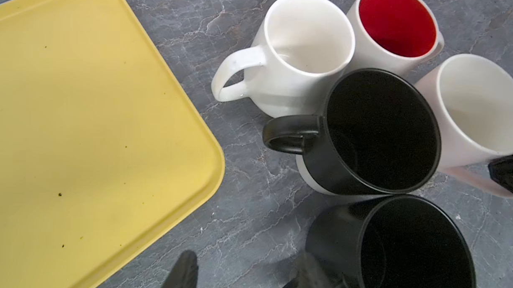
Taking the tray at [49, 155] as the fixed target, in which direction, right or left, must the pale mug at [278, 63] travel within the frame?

left

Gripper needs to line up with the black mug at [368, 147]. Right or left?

right

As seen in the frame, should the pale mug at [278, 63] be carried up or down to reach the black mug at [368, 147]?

down

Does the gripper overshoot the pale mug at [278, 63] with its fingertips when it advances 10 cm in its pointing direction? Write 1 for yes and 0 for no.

0

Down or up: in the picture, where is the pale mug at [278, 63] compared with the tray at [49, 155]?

up

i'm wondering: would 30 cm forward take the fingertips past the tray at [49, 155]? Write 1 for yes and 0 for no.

1

